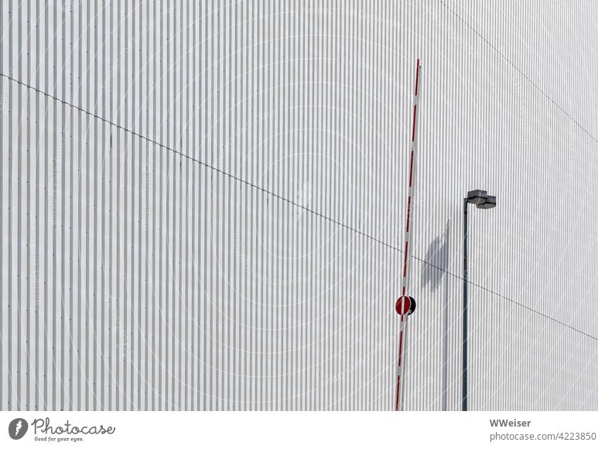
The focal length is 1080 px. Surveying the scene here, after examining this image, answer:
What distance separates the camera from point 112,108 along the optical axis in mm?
13211

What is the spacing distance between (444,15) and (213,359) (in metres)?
10.1

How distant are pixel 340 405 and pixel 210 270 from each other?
4046 mm

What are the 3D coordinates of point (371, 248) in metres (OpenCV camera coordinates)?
(1.27, 0.42, 18.75)

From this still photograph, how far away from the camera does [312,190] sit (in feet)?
56.5

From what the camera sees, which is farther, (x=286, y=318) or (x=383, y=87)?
(x=383, y=87)

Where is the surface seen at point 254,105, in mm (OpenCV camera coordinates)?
(-655, -1764, 15979)

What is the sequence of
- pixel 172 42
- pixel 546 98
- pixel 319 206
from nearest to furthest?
1. pixel 172 42
2. pixel 319 206
3. pixel 546 98

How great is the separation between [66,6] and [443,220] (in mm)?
10765

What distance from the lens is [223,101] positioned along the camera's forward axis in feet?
50.1

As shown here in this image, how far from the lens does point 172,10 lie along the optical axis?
14.4m

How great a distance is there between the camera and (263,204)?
628 inches

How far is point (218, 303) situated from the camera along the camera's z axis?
1485 cm

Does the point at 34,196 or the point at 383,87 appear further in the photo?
the point at 383,87

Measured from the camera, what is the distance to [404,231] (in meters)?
19.9

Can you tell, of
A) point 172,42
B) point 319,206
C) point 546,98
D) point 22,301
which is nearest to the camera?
point 22,301

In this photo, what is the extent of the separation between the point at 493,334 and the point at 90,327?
1256 cm

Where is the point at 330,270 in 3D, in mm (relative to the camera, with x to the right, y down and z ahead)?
(516, 749, 17498)

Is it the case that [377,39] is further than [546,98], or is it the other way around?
[546,98]

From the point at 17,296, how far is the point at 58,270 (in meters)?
0.68

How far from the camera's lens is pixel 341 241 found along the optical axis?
17857 mm

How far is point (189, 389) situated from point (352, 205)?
5251 mm

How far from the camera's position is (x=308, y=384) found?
16812 mm
